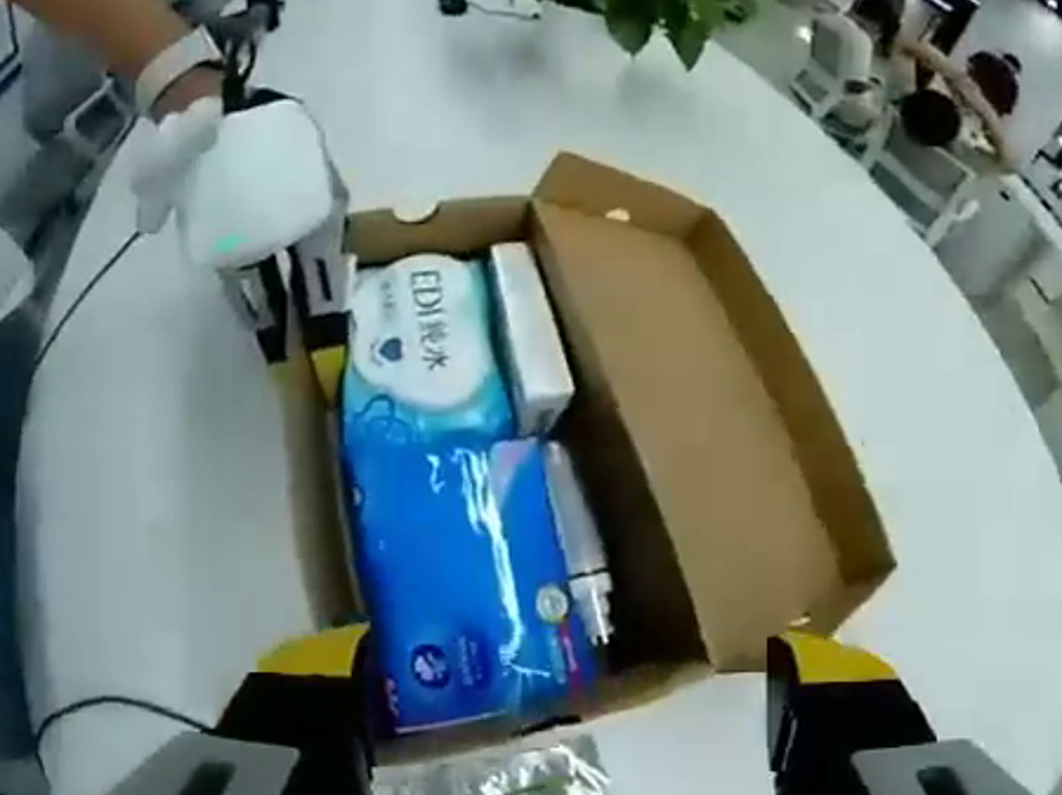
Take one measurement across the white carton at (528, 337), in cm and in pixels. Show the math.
Real size ≈ 3.3 cm
Edges: (503, 343), (558, 331)
Size in pixels = √((558 − 503)² + (343 − 331)²) = 56 px
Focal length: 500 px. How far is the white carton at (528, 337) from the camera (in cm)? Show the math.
Depth = focal length × real size ÷ size in pixels = 500 × 3.3 ÷ 56 = 29.5 cm
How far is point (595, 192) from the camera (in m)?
0.315
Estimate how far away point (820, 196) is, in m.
0.599
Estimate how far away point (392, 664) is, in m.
0.191
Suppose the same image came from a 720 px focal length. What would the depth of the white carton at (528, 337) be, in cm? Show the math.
Depth = focal length × real size ÷ size in pixels = 720 × 3.3 ÷ 56 = 42.4 cm
